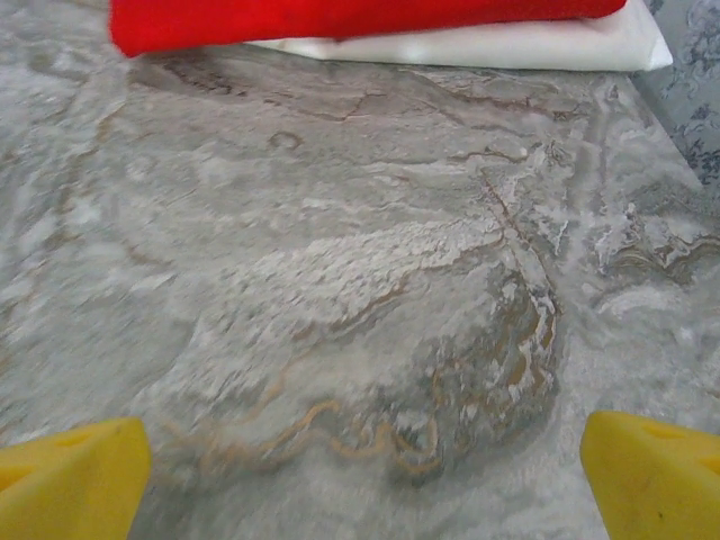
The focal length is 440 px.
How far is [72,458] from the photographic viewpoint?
73mm

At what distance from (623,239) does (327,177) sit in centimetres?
15.0

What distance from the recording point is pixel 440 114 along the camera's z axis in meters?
0.230

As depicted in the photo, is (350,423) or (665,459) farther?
(350,423)

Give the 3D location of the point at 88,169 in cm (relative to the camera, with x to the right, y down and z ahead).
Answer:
(-10.9, -4.0, 17.3)

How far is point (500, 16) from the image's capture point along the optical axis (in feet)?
0.775

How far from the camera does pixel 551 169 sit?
9.04 inches

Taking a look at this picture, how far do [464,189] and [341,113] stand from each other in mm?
71

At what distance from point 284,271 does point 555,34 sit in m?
0.215

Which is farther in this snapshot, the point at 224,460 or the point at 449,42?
the point at 449,42

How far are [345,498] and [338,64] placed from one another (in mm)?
204

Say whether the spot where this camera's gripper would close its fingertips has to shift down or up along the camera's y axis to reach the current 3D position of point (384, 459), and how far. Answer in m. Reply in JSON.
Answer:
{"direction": "down", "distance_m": 0.028}

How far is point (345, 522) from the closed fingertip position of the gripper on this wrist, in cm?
6.2

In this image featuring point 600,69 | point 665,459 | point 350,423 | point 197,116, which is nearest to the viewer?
point 665,459

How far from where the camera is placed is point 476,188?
0.696ft

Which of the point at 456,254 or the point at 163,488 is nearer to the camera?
the point at 163,488

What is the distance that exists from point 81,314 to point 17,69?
0.398ft

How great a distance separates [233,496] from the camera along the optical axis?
0.438ft

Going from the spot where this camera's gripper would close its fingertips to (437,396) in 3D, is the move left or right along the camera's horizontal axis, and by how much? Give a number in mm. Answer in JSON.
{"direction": "right", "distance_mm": 27}

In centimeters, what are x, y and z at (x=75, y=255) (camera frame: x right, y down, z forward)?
(-10.3, -0.5, 15.7)

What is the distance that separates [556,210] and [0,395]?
9.16 inches

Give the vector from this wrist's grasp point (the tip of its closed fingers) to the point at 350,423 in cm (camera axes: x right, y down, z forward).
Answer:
(-0.5, 1.7, 5.7)

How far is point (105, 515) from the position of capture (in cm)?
8.0

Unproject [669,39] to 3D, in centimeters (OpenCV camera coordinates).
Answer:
(21.7, -16.2, 30.6)

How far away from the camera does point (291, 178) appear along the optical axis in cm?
19.2

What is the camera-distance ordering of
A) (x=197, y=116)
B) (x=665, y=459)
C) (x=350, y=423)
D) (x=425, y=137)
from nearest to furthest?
(x=665, y=459), (x=350, y=423), (x=197, y=116), (x=425, y=137)

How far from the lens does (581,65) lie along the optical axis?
0.265 meters
